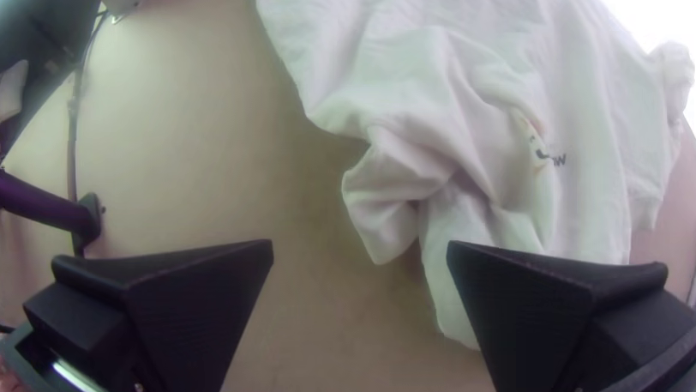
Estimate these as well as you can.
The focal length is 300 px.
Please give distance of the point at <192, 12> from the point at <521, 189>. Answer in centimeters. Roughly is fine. 36 cm
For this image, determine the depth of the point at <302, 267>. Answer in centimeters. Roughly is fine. 19 cm
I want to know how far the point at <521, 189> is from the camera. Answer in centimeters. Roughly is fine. 14 cm
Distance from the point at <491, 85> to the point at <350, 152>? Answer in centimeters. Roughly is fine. 10 cm
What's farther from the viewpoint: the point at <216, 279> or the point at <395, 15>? The point at <395, 15>
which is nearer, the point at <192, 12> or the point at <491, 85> The point at <491, 85>
